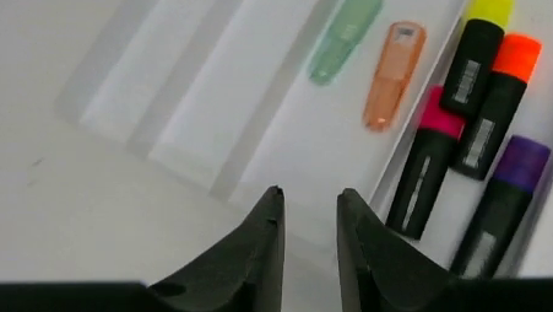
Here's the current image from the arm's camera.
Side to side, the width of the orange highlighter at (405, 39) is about 1 inch.
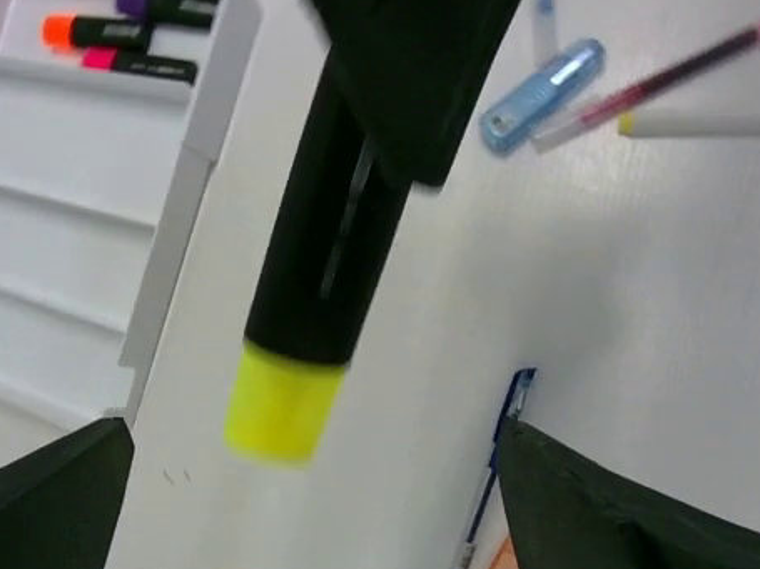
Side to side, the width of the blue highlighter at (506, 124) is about 1 inch.
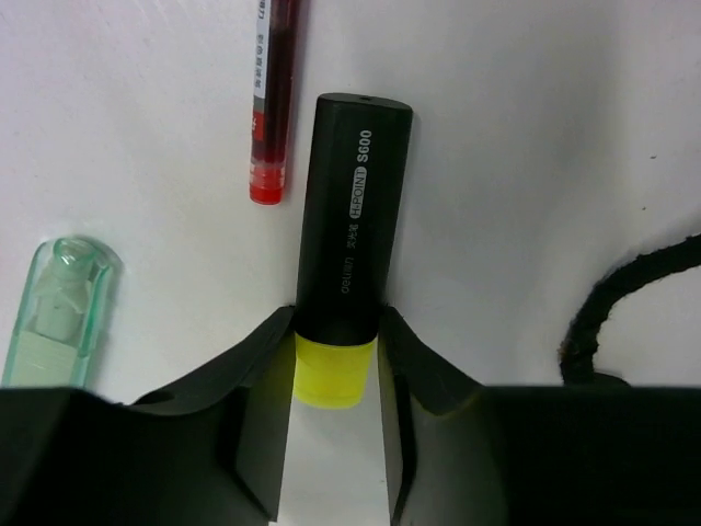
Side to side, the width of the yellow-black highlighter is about 1 inch.
